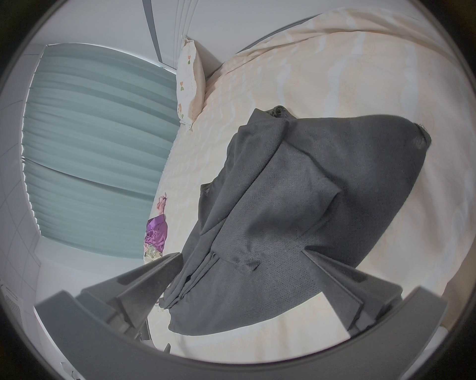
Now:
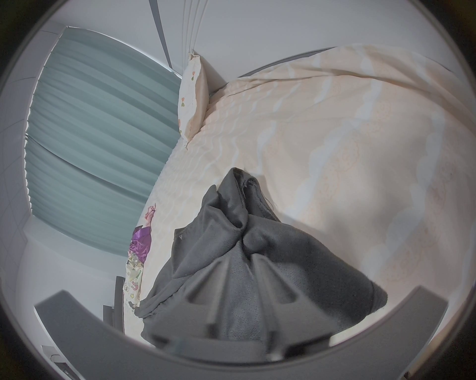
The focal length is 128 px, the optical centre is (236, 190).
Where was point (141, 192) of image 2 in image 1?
[147, 191]
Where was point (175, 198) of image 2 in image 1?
[189, 172]
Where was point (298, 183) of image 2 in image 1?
[324, 95]
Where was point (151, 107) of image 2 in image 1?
[145, 105]
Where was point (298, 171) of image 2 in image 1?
[320, 87]
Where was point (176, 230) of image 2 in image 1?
[202, 185]
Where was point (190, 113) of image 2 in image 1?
[190, 96]
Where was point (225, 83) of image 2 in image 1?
[221, 64]
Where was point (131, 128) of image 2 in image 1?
[128, 128]
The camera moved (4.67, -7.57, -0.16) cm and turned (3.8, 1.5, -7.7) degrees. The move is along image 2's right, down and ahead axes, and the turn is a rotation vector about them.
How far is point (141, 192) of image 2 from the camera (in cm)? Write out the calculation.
Same point in image 1: (147, 191)
Lens distortion: too large to triangulate
Estimated depth ≈ 152.9 cm
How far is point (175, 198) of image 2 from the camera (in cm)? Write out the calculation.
Same point in image 1: (189, 172)
Lens distortion: small
Corrected for the turn = (189, 172) rotated by (-3.8, -1.5, 7.7) degrees = (188, 174)
Shift in y = 174 − 198 = -24 px
Pixels from centre = 174 − 190 = -16 px
Depth = (focal length × move down − pixels from centre × move ahead) / shift = (128 × (-7.57) − (-16) × (-0.16)) / (-24) = (-968.96 − 2.56) / (-24) = -971.52 / (-24) = 40.5 cm
